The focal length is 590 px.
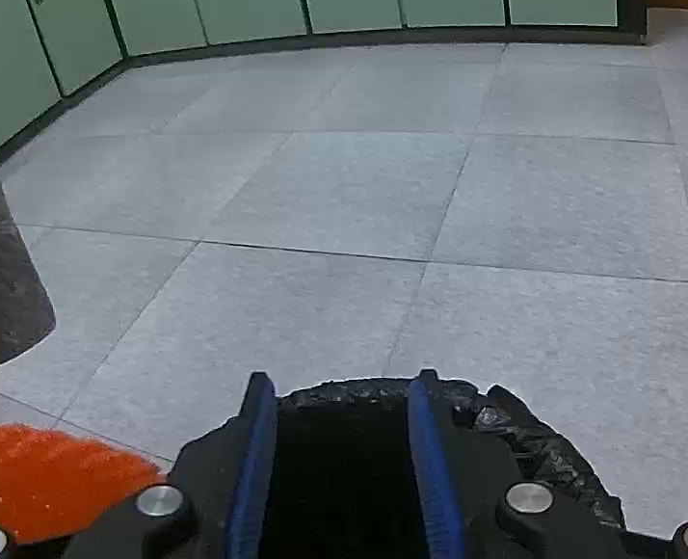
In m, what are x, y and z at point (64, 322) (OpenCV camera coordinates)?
(-0.572, 0.095, 1.116)

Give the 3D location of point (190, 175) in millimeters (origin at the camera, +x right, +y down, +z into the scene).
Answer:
(-403, -268, 1500)

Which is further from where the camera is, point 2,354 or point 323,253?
point 323,253

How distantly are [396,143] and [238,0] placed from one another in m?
1.127

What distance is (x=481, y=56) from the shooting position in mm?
1786

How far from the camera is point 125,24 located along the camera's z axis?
2320mm

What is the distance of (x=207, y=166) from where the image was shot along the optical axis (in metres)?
1.526

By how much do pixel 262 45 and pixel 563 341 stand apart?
1.807m

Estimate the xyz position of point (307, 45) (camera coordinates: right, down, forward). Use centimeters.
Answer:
(-13.8, -88.9, 213.4)

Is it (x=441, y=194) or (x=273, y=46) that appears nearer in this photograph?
(x=441, y=194)

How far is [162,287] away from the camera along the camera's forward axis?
3.754 ft

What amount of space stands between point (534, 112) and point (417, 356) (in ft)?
2.802

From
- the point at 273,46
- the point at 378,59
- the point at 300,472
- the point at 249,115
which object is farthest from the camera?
the point at 273,46

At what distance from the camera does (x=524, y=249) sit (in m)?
1.035

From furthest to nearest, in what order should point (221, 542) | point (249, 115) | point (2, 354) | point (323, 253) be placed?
point (249, 115) → point (323, 253) → point (2, 354) → point (221, 542)

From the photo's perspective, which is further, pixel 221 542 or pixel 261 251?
pixel 261 251

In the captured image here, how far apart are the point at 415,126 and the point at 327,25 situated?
0.825 meters

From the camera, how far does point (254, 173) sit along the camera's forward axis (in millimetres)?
1434

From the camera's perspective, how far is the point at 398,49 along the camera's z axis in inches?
77.11

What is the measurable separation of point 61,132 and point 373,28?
124.4 centimetres

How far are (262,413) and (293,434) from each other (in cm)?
36.9

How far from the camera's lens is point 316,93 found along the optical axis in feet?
5.812

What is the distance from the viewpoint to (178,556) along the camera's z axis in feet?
0.249
